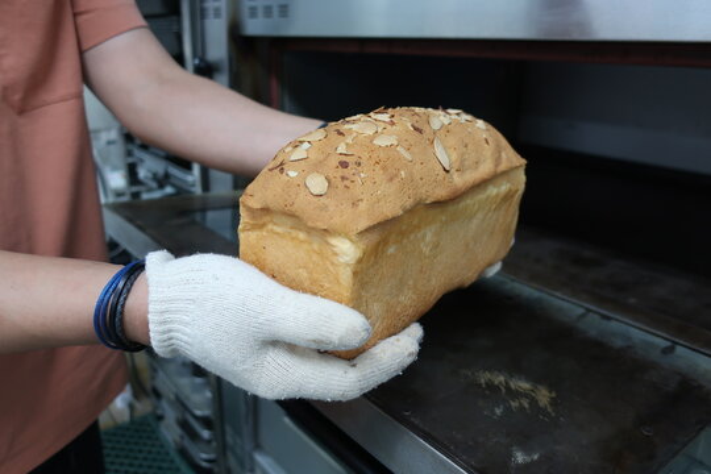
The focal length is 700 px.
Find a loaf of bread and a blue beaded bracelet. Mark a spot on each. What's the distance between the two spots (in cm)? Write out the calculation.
Loaf of bread: pixel (386, 212), depth ≈ 48.8 cm
Blue beaded bracelet: pixel (116, 308), depth ≈ 47.4 cm
Gap in the image plane ≈ 19.4 cm
Depth gap = 48.8 - 47.4 = 1.4 cm
Distance = √(gap in the image plane² + depth gap²) = √(19.4² + 1.4²) = 19.5 cm
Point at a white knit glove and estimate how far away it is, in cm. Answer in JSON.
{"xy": [265, 331], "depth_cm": 46.6}
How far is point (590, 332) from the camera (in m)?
0.644
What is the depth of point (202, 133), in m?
0.663
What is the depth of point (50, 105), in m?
0.627
